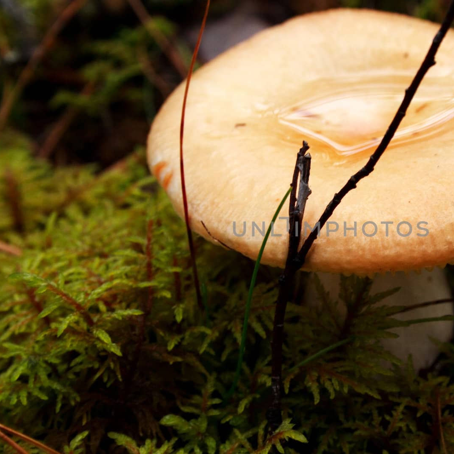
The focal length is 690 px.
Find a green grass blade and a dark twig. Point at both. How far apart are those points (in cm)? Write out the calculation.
Green grass blade: pixel (249, 297), depth ≈ 11.5 cm
Dark twig: pixel (288, 281), depth ≈ 11.0 cm
Difference in the image plane ≈ 0.8 cm
Depth difference = 11.5 - 11.0 = 0.5 cm
Distance = sqrt(difference in the image plane^2 + depth difference^2) = sqrt(0.8^2 + 0.5^2) = 0.9 cm
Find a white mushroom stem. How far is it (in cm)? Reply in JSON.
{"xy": [406, 297], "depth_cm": 14.3}
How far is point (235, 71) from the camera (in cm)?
15.0
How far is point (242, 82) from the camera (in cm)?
14.8
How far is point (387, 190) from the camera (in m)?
0.112
